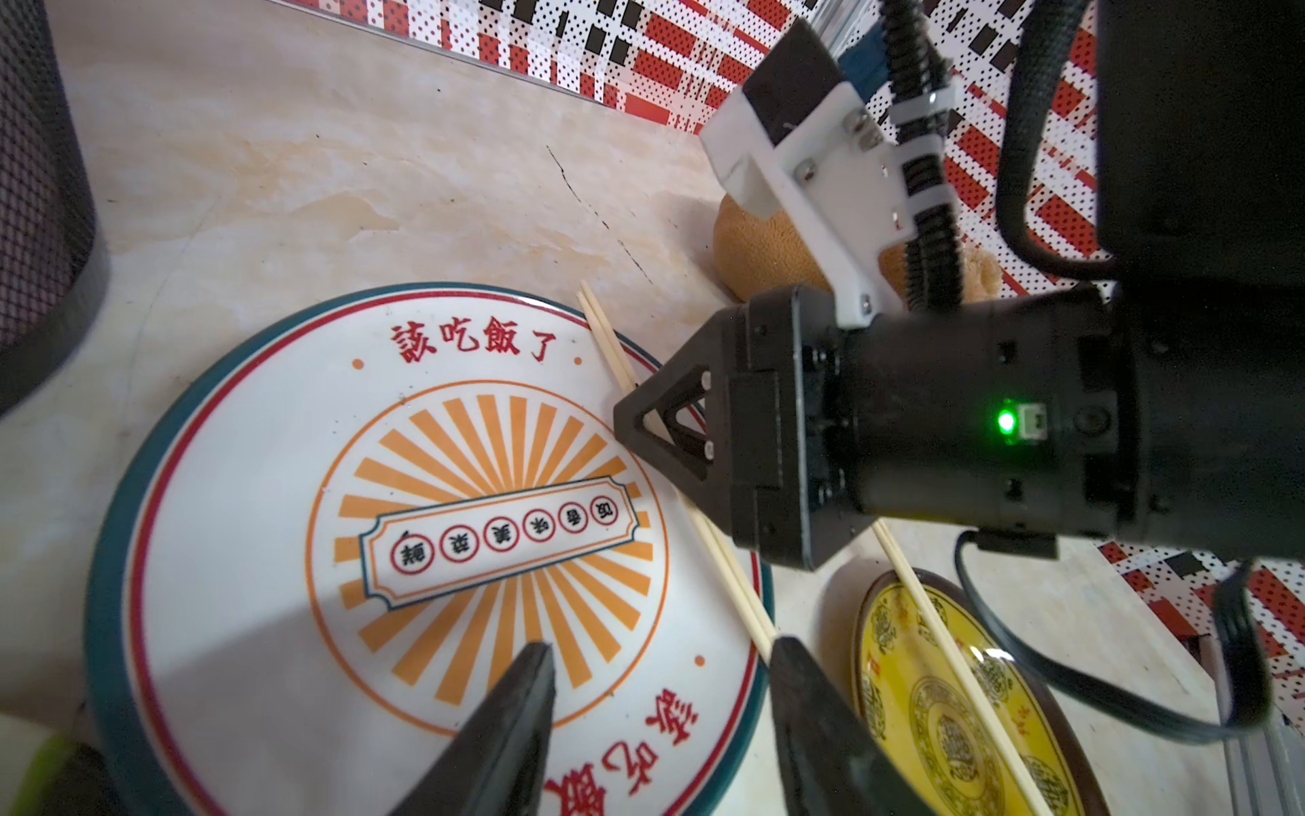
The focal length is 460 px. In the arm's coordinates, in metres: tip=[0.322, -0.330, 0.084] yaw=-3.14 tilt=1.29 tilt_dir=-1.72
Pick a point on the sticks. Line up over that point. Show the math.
Sticks: at (608, 332)
Going straight down, the gripper lands at: (556, 733)
Gap right in the picture: about -0.007 m, ignoring height (the point only appears right of the landing spot because of the viewpoint)
Gap up in the picture: about 0.148 m
Picture right, in the arm's axes = (cos(yaw), sin(yaw)) = (cos(-3.14), sin(-3.14)) = (-1.000, -0.002)
Picture up, in the arm's axes = (-sin(yaw), cos(yaw)) = (0.002, -1.000)
Move = gap right * picture right + gap up * picture up = -0.007 * (-1.000, -0.002) + 0.148 * (0.002, -1.000) = (0.007, -0.148) m
Goal = tip + move = (0.322, -0.330) + (0.007, -0.148) = (0.329, -0.478) m
Length of the move = sqrt(0.007^2 + (-0.148)^2) = 0.148 m
Lined up before the move (within 0.02 m)? 0.148 >= 0.02, so no
